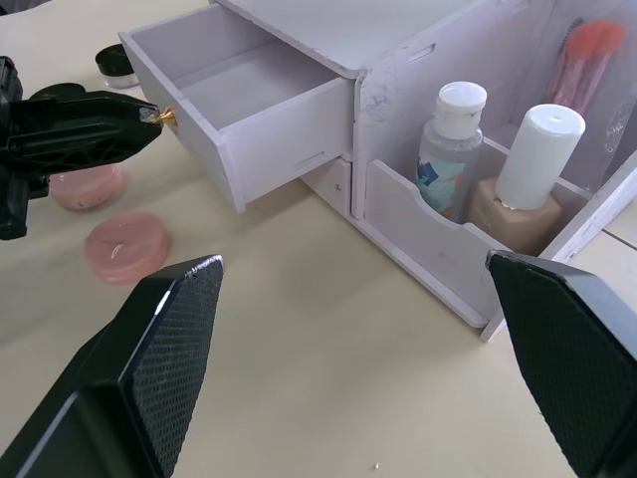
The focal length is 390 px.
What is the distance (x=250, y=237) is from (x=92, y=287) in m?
0.109

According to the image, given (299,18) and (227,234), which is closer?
(299,18)

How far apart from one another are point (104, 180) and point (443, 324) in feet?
0.919

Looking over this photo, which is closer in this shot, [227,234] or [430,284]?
[430,284]

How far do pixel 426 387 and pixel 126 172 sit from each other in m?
0.291

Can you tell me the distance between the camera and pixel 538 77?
27.8 cm

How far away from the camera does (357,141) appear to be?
8.72 inches

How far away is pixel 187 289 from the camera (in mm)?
76

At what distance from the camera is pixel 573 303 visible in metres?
0.068

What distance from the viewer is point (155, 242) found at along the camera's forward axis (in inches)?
10.68

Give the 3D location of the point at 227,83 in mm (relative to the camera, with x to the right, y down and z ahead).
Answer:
(-67, -111, 284)

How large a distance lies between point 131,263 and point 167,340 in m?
0.221

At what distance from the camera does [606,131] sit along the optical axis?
9.39 inches

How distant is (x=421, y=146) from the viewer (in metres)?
0.213

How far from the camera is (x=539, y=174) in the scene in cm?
17.7

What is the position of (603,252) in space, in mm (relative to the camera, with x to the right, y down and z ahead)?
(189, 12, 254)

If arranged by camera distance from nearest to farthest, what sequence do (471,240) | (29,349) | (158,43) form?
(471,240), (29,349), (158,43)

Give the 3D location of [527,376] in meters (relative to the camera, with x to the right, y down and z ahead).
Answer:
(0.045, 0.031, 0.084)

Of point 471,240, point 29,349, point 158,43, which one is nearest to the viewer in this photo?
point 471,240

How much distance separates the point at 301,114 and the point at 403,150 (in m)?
0.078

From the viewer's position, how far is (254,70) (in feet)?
0.954

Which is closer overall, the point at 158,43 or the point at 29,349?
the point at 29,349

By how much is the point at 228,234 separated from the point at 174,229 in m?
0.042
